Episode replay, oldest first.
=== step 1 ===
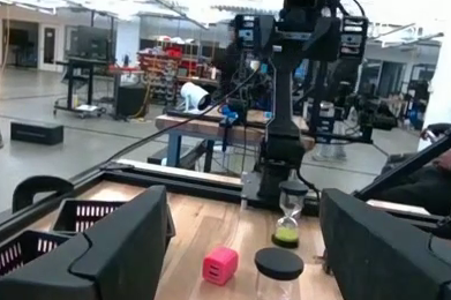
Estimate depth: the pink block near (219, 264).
471 millimetres.
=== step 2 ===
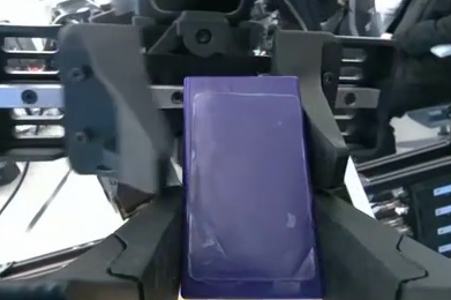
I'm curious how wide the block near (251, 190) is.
Best guess: 33 millimetres.
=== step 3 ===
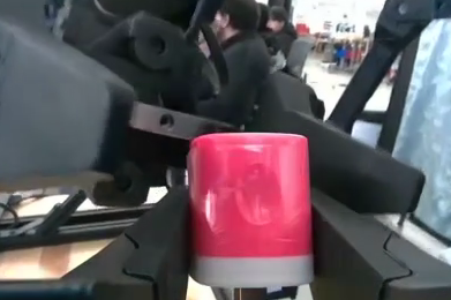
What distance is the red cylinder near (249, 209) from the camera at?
Roughly 84 millimetres from the viewpoint.
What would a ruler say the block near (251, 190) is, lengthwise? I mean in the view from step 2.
Probably 60 millimetres.
